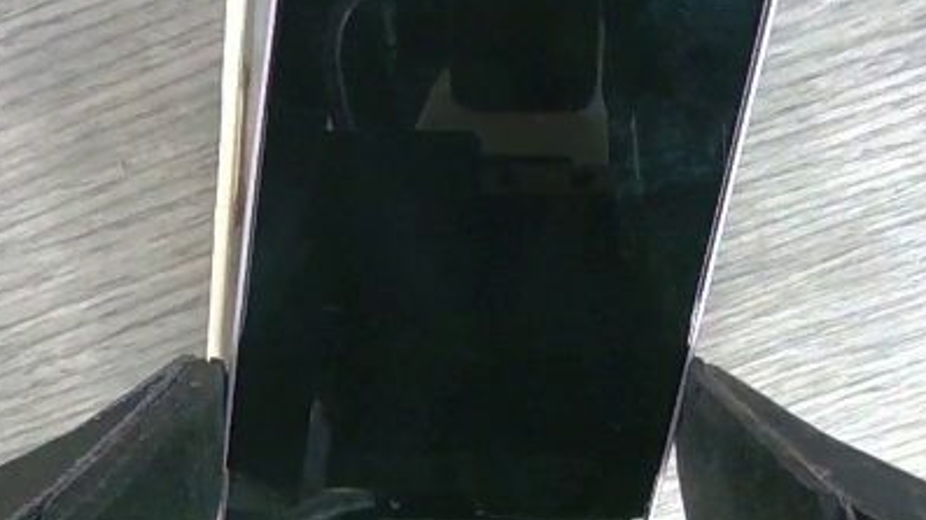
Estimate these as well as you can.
Ignoring sideways offset, the phone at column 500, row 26 is ahead of the fingertips along the approach axis by 0.030 m.
Seen from the wrist camera, the phone is offset from the fingertips by 0.007 m right.
